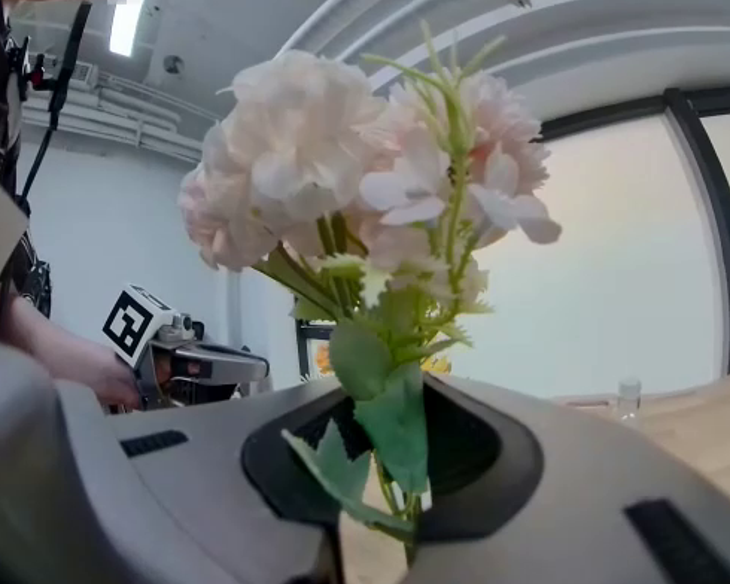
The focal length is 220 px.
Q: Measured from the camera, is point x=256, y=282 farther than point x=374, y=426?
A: yes
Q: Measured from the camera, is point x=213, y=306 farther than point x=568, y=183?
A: yes
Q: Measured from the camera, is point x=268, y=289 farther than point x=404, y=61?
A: yes
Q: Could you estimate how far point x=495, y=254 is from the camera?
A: 94.3 cm
